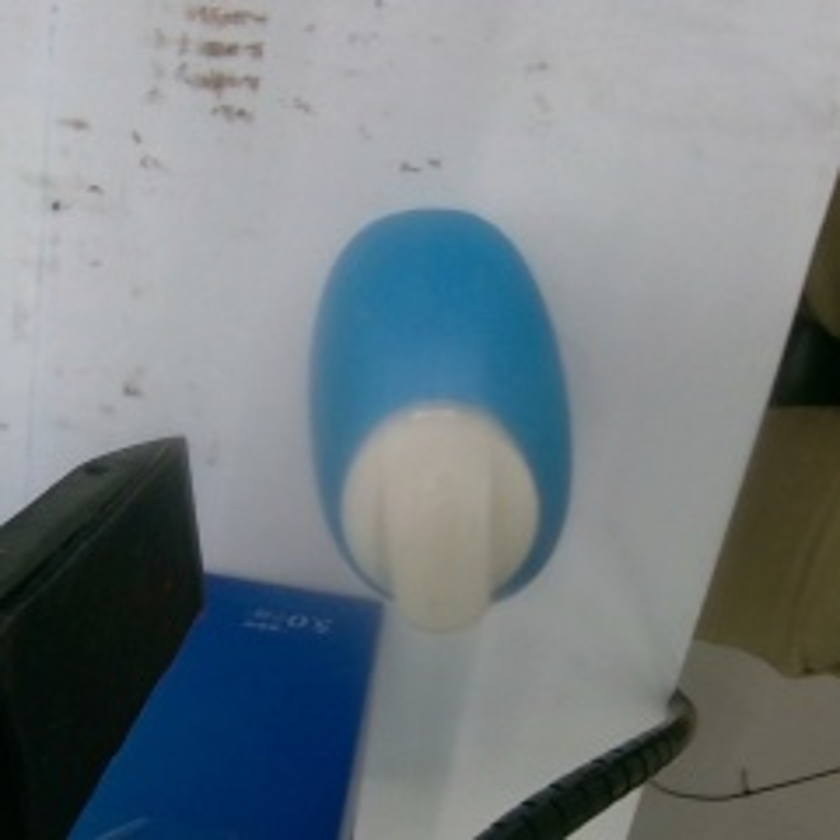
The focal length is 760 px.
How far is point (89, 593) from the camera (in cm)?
7.3
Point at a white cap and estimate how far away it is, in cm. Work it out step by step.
Pixel: (439, 516)
Edges: (367, 434), (513, 580)
Size in the image = √((513 - 367)² + (580 - 434)²) = 206 px
Physical size ≈ 3.4 cm
Depth = focal length × physical size / size in the image = 760 × 3.4 / 206 = 12.5 cm
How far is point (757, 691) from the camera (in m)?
1.11
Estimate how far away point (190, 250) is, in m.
0.30
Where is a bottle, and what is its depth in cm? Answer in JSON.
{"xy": [439, 376], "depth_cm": 13.5}
